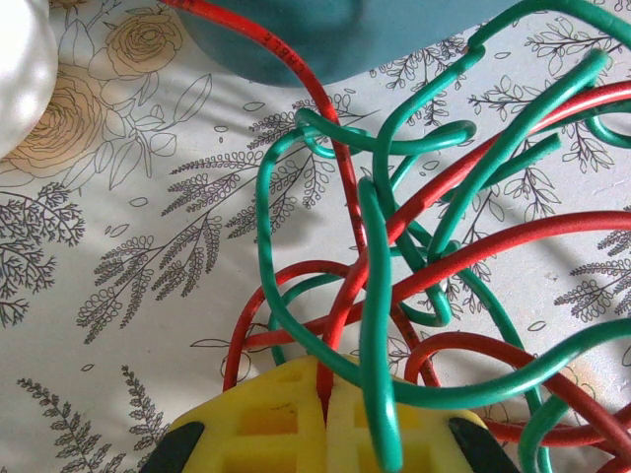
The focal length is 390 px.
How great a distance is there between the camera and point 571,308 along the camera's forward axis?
0.107 metres

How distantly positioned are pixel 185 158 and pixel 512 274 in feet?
0.343

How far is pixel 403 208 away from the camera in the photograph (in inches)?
2.81

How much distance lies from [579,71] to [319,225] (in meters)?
0.071

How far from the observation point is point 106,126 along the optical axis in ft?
0.410

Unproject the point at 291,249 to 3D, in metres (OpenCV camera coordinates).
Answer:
(-0.008, 0.004, 0.113)

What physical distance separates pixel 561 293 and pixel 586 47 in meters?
0.087

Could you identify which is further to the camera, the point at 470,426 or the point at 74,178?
the point at 74,178

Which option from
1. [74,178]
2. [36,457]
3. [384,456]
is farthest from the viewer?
[74,178]

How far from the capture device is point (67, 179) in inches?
4.72

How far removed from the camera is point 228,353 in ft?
0.344

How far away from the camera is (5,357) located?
0.346 feet

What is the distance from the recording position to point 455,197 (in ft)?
0.232

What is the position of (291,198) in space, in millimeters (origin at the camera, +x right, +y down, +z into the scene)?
(-8, -12, 117)

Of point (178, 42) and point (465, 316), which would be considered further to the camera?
point (178, 42)

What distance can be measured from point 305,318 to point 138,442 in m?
0.054

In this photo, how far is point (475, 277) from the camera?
0.347 feet

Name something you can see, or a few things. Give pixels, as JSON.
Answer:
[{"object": "red cable", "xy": [351, 200]}]
